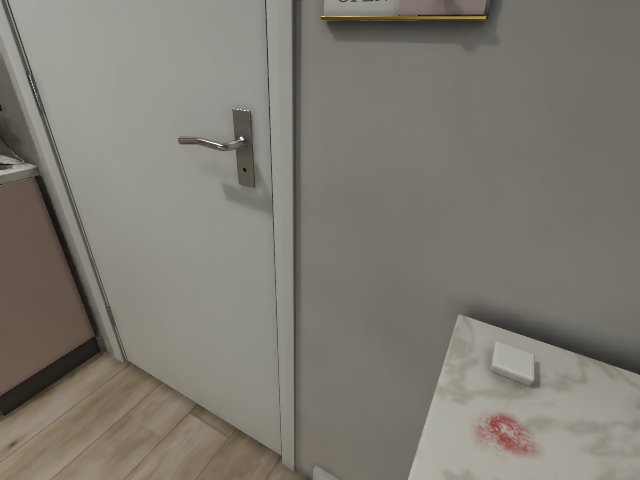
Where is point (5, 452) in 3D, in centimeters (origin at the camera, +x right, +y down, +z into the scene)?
(-102.2, 69.1, 113.0)

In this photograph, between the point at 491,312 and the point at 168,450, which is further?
the point at 168,450

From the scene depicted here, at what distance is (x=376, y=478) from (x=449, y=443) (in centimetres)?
68.5

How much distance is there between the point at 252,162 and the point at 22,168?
2.981 ft

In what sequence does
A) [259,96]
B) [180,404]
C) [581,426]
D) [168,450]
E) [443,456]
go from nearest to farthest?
[443,456], [581,426], [259,96], [168,450], [180,404]

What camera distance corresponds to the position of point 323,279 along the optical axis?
717 millimetres

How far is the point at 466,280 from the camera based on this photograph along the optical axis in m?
0.564

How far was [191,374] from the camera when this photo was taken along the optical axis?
121.9cm

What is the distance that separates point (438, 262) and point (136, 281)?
3.197 feet

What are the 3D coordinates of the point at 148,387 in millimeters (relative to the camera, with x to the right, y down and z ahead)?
(-670, 577, 1360)

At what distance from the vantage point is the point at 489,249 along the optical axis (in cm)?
52.5

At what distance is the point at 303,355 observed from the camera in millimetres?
854

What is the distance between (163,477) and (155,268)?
25.76 inches

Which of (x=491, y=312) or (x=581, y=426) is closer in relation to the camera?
(x=581, y=426)

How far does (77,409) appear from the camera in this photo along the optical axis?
1269 millimetres

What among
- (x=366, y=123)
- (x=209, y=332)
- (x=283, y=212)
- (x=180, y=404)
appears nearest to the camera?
(x=366, y=123)

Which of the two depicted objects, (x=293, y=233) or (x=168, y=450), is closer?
(x=293, y=233)

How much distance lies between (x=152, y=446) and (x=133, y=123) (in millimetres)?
1031

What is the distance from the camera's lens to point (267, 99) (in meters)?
0.613

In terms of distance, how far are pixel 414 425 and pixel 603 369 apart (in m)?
0.416

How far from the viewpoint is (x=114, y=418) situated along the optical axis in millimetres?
1244

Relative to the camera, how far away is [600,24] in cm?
37.0

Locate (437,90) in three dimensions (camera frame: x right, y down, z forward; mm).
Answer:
(159, -202, 471)
